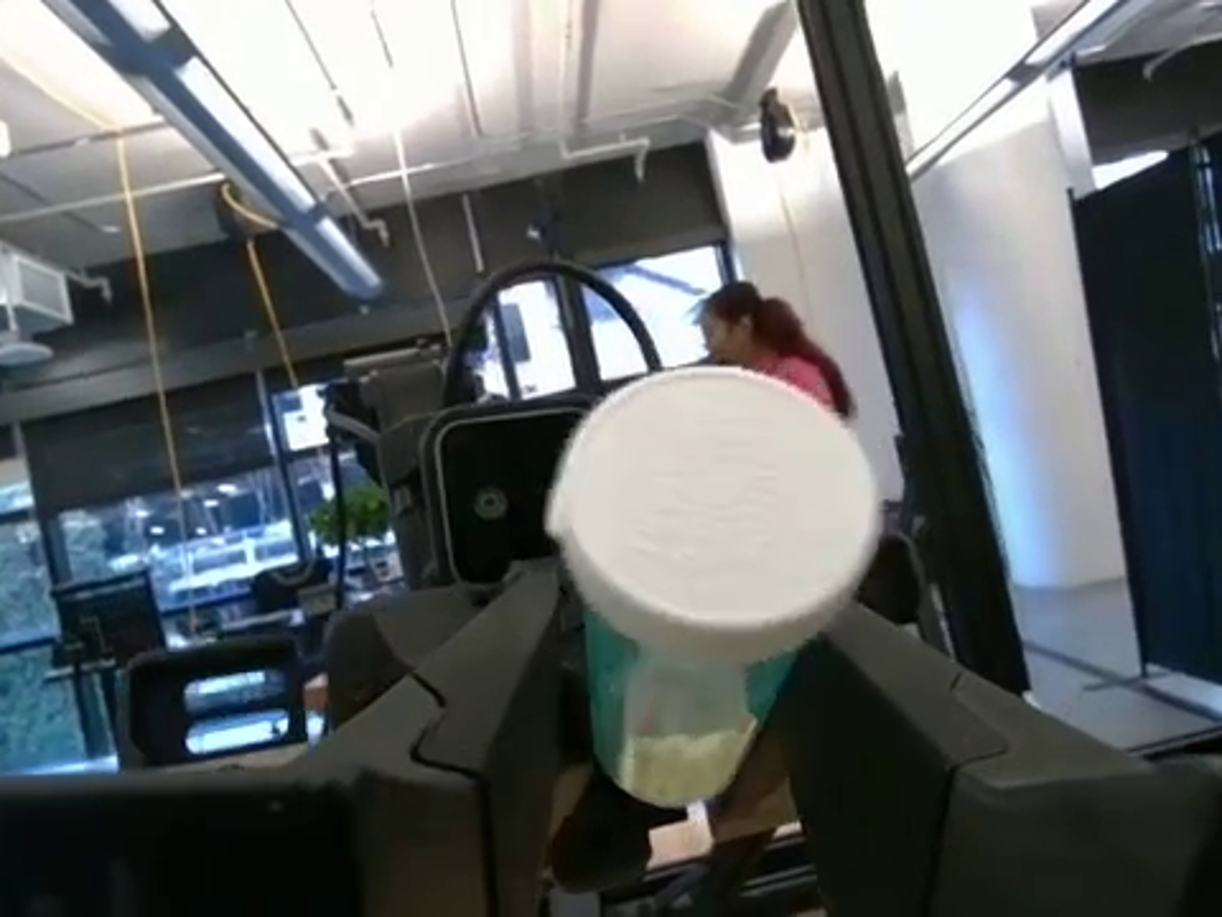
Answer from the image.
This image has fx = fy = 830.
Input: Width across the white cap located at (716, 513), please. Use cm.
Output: roughly 2.4cm
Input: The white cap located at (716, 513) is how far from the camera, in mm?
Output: I'd estimate 61mm.
